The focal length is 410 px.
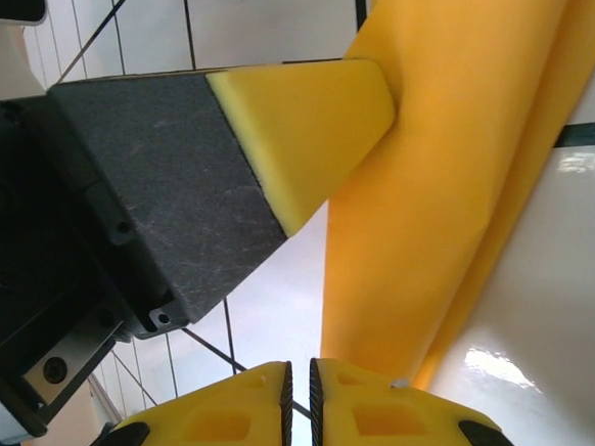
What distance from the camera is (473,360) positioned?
97mm

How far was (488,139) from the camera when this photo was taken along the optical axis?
3.22 inches

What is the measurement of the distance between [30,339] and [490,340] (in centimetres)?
10.4

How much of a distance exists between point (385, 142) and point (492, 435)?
0.217 feet

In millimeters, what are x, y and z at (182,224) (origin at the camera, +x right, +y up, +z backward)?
(-24, 0, -85)

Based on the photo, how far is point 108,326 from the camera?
10.5 cm

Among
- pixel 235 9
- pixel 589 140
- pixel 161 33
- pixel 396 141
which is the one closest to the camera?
pixel 589 140

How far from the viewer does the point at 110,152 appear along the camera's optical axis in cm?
8.0

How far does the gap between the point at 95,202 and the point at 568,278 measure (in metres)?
0.101

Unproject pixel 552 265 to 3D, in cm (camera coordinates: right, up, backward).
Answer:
(5.1, -0.8, -8.0)

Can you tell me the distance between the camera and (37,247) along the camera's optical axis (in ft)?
0.287

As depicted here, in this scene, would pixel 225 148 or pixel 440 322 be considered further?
pixel 440 322

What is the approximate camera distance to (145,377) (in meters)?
0.359

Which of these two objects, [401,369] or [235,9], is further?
[235,9]

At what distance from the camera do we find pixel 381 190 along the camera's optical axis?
4.12 inches

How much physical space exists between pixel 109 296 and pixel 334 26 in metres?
0.095

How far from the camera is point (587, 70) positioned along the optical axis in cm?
7.0

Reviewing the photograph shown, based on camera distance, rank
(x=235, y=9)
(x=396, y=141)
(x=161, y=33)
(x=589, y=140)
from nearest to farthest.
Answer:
(x=589, y=140), (x=396, y=141), (x=235, y=9), (x=161, y=33)

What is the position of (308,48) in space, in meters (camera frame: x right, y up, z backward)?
(0.003, 0.053, -0.123)

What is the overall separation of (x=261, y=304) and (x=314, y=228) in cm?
5.4

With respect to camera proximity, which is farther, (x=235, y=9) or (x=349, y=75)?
(x=235, y=9)

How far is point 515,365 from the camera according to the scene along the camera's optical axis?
89 millimetres

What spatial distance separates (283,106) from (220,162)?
16mm
